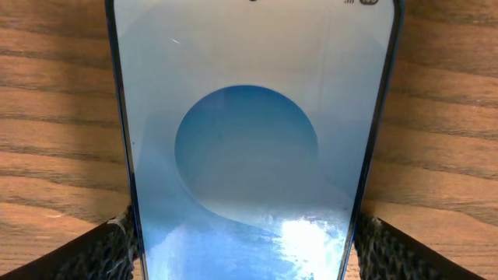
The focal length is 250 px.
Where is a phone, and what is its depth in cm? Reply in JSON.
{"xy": [253, 76], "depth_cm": 7.4}
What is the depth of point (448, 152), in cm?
8.5
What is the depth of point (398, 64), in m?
0.076
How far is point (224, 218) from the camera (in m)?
0.091
